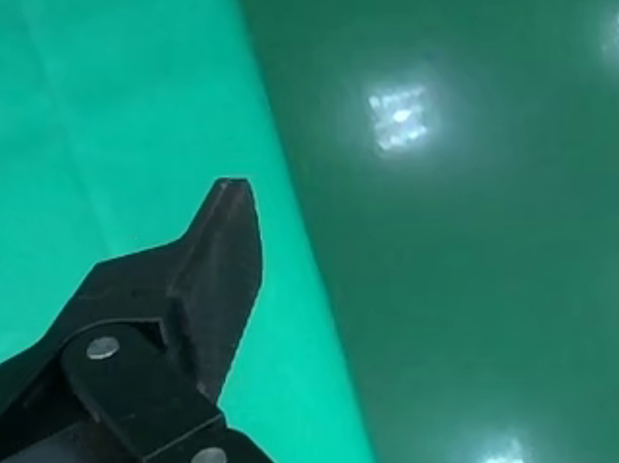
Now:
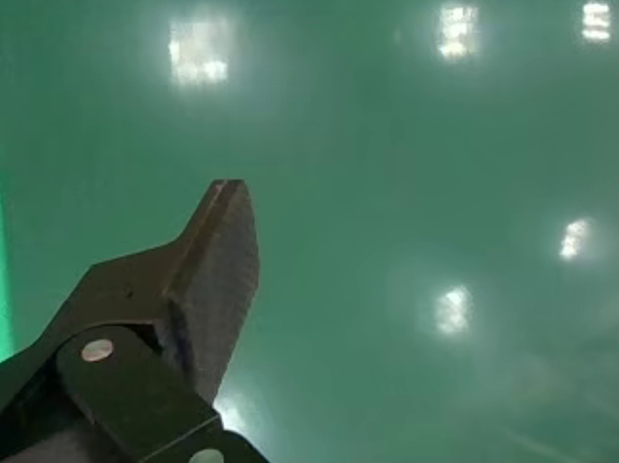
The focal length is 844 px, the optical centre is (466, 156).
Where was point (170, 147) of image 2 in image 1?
[452, 197]
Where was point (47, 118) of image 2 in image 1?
[342, 193]
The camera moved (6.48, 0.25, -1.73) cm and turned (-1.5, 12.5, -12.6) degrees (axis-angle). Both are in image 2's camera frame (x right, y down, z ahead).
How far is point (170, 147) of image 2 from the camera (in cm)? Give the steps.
Match in image 1: (452, 197)
Lens distortion: small
With the camera's turn undone = (452, 197) rotated by (1.5, -12.5, 12.6) degrees = (259, 151)
Disparity in x = 259 - 170 = 89 px
Pixels from centre = 259 - 466 = -207 px
Depth = (focal length × move right - pixels from centre × move ahead) / disparity = (844 × 6.48 - (-207) × (-1.73)) / 89 = (5469.12 - 358.11) / 89 = 5111.01 / 89 = 57.4 cm
